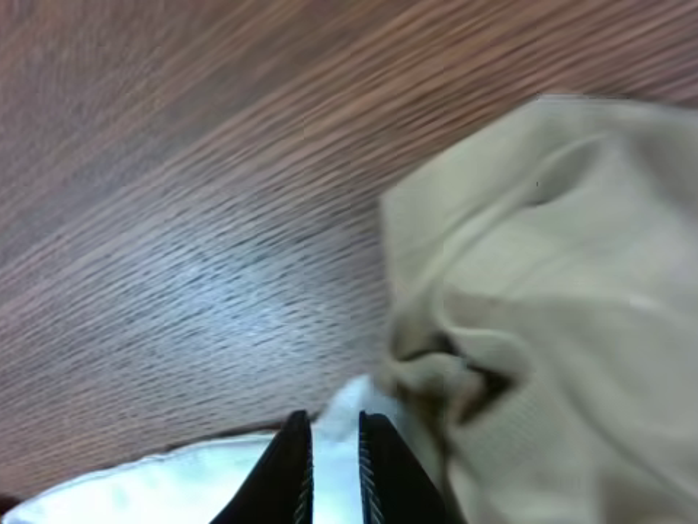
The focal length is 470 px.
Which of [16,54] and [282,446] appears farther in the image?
[16,54]

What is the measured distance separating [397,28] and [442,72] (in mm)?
15

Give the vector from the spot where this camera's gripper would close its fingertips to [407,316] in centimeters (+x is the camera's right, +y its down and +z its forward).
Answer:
(1.4, -2.2, 1.5)

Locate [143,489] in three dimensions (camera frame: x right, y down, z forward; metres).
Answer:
(-0.066, 0.073, 0.149)

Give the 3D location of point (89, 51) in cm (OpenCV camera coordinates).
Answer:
(-7.9, -6.4, 14.1)

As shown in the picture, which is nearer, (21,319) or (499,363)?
(499,363)

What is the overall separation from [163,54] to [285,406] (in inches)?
4.05

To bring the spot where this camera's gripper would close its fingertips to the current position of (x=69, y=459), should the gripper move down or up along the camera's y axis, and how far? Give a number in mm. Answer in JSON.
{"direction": "down", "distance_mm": 35}

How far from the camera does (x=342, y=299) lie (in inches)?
4.60

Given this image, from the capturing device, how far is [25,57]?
15.3 cm

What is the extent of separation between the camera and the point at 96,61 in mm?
141

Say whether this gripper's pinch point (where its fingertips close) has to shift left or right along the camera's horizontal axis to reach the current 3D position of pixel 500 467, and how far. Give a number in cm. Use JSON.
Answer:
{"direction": "right", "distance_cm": 3.5}

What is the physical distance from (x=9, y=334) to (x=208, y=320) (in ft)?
0.30

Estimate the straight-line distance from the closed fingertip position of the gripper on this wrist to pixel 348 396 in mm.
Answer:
24

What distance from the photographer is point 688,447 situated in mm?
91

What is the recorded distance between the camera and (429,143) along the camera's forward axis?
4.12 inches

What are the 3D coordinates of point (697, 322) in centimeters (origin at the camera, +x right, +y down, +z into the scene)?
(6.5, 1.1, 8.8)

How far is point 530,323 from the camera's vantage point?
0.325 ft

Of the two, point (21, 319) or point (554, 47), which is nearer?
point (554, 47)

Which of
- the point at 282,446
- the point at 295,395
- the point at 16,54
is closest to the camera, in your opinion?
the point at 282,446

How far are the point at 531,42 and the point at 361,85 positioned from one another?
0.122 ft

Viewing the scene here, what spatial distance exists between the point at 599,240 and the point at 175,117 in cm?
11.1

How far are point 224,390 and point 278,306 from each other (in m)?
0.03

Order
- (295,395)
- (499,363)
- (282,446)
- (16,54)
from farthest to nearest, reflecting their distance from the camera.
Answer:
(16,54) → (295,395) → (499,363) → (282,446)

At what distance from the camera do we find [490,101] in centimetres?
9.9

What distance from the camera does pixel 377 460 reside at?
0.07m

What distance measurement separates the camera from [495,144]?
9.9 centimetres
